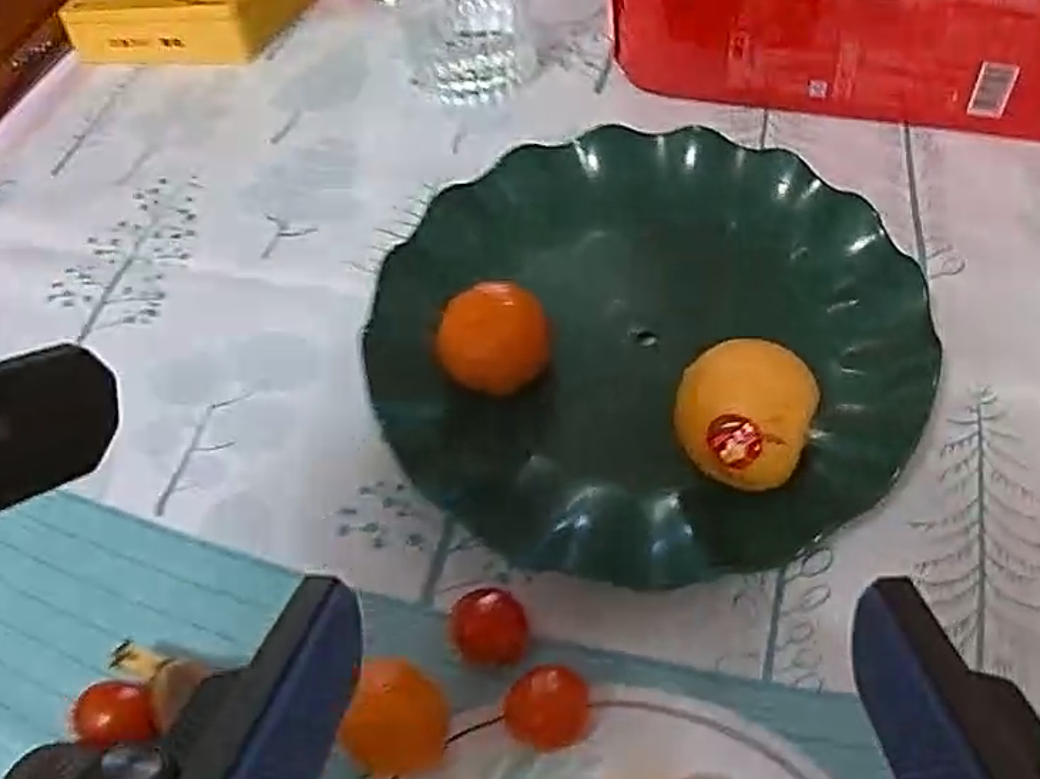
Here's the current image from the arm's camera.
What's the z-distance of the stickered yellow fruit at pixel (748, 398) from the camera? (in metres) About 0.305 m.
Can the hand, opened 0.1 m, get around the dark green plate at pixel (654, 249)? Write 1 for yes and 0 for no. 0
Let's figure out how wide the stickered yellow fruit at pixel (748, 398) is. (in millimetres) 50 mm wide.
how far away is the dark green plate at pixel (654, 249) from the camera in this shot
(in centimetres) 41.0 cm or so.
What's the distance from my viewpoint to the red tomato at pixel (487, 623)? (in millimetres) Estimated at 286 mm.
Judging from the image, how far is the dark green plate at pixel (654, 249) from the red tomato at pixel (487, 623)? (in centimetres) Around 19.9 cm, point to point.
